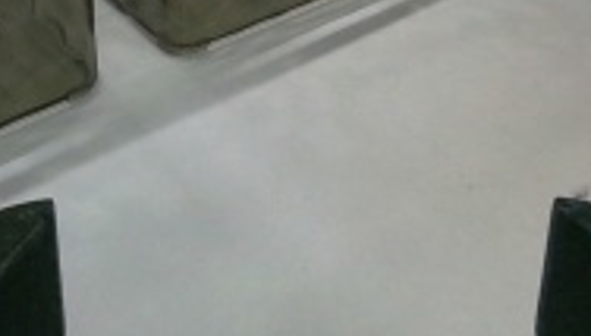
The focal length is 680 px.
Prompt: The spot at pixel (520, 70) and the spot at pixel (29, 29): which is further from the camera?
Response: the spot at pixel (520, 70)

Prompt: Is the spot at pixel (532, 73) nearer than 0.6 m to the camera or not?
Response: yes

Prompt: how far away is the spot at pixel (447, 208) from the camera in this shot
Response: 0.204 m

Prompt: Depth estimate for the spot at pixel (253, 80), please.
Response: 0.232 m

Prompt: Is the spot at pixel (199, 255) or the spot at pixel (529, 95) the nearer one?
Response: the spot at pixel (199, 255)

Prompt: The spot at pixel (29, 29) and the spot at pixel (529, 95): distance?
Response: 0.168 m

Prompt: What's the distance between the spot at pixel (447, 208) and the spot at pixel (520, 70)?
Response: 0.081 m

